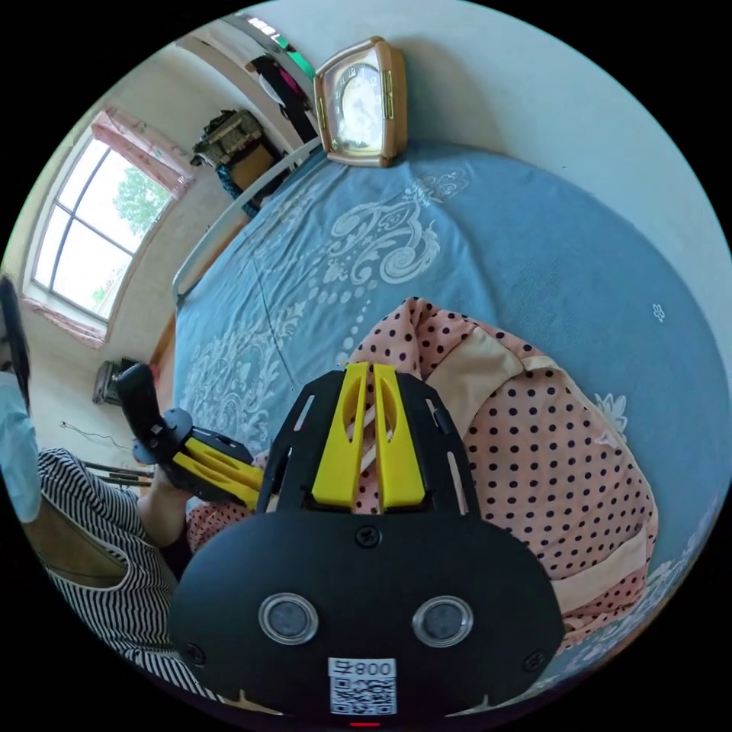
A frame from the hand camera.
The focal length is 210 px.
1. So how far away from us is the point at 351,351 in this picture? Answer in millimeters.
329 mm
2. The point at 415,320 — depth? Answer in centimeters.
25.3 cm
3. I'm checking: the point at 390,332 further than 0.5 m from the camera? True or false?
False
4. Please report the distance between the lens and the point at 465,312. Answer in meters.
0.265 m
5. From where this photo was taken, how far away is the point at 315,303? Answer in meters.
0.398 m
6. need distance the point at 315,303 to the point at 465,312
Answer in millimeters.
275 mm
